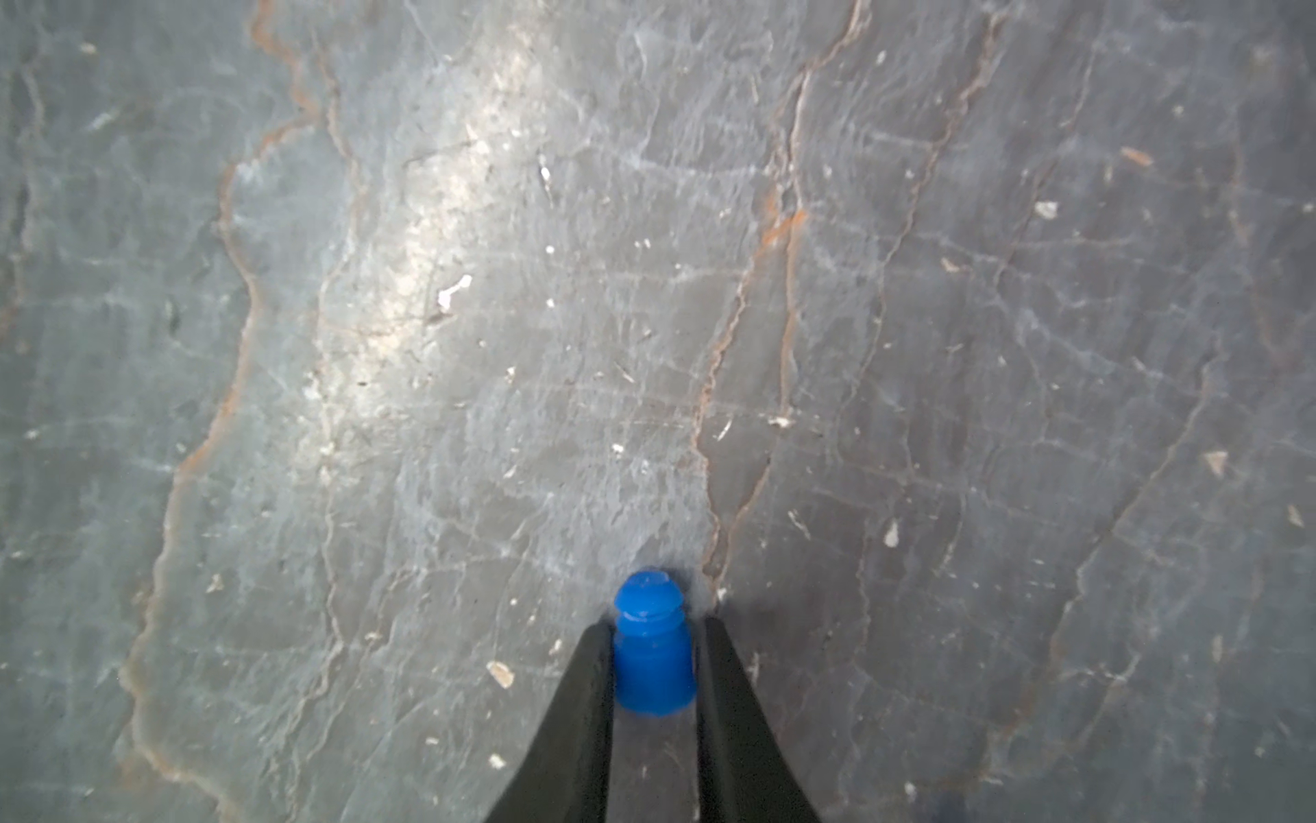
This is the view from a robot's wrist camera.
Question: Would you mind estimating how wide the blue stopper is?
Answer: 0.6 in

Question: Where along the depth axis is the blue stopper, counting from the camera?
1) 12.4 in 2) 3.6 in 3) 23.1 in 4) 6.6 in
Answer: 2

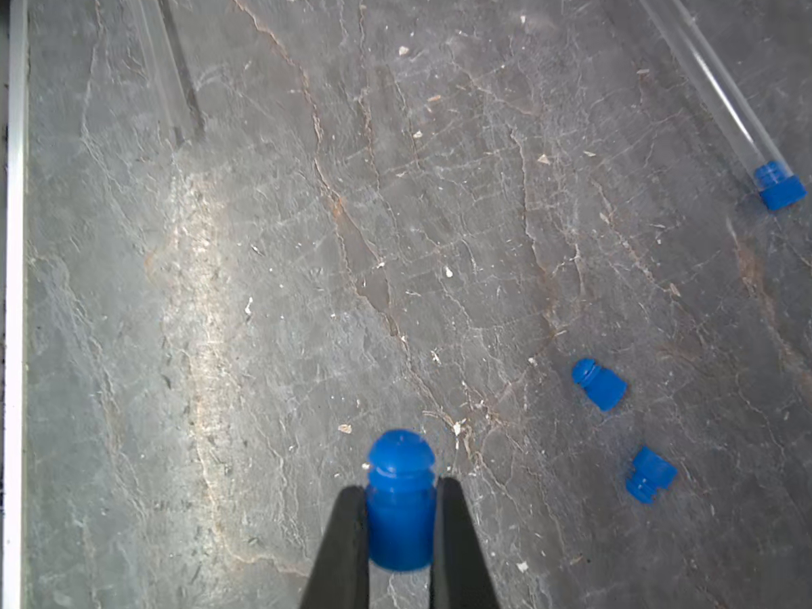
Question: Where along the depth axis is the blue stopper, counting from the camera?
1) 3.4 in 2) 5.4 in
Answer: 1

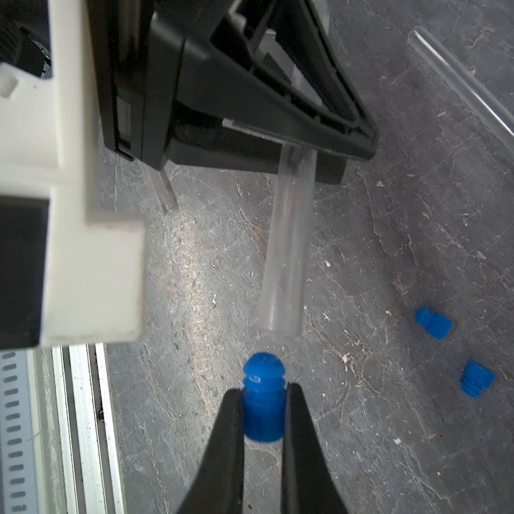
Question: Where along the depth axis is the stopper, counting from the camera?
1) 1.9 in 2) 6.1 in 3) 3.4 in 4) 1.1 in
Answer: 3

